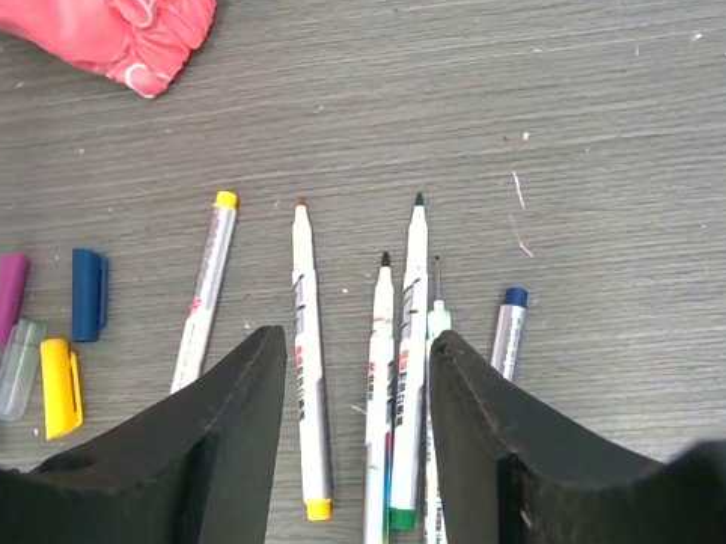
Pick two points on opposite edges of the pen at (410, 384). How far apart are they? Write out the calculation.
Real span ≈ 13.3 cm
Opposite edges: (402, 529), (422, 196)
Span in pixels = √((422 - 402)² + (529 - 196)²) = 334 px
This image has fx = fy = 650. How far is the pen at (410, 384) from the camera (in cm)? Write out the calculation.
Distance from the camera = focal length · real span / span in pixels = 650 · 13.3 / 334 = 25.9 cm
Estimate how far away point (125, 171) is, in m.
0.304
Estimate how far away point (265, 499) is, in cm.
12.0
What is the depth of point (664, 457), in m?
0.244
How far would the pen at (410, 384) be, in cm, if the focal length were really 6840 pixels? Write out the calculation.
Distance from the camera = focal length · real span / span in pixels = 6840 · 13.3 / 334 = 272.4 cm
